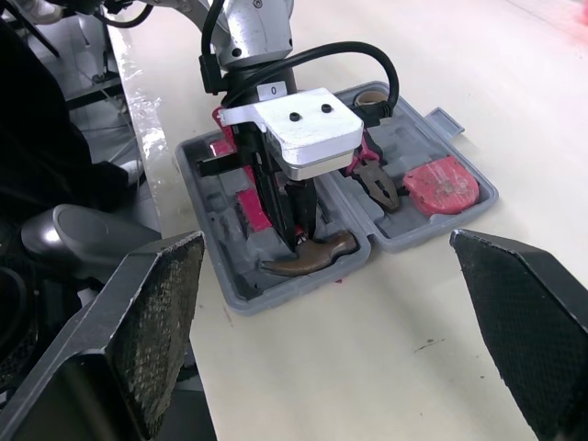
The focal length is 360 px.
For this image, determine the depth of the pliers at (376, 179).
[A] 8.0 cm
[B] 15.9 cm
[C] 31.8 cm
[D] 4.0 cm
[C]
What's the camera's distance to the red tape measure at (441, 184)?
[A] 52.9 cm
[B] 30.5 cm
[B]
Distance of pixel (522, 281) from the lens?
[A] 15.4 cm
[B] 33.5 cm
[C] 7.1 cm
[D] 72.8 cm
[C]
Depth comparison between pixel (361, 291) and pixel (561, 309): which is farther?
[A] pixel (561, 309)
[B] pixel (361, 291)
[B]
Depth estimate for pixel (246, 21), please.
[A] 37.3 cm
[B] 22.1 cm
[B]
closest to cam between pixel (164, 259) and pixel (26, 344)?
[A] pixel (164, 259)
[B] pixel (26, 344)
[A]
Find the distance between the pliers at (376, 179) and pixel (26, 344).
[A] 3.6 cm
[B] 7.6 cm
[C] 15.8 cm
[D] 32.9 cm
[D]
